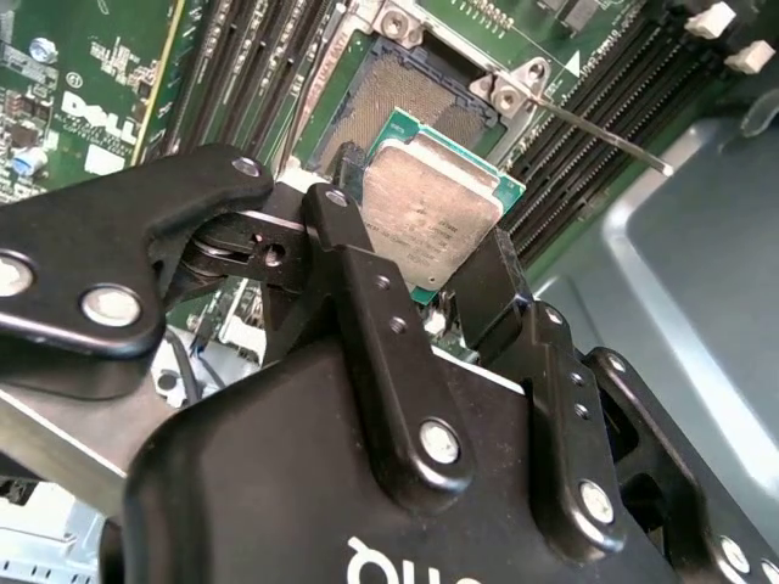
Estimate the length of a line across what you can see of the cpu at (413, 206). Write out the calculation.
True size ≈ 4.3 cm
Endpoints: (364, 175), (477, 246)
Apparent size = √((477 - 364)² + (246 - 175)²) = 133 px
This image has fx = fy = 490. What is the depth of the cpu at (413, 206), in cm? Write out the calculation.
Depth = focal length × true size / apparent size = 490 × 4.3 / 133 = 15.8 cm
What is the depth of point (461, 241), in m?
0.156
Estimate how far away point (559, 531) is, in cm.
6.9
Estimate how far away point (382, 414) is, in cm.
6.7
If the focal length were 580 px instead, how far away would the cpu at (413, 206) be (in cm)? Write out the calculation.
Depth = focal length × true size / apparent size = 580 × 4.3 / 133 = 18.8 cm
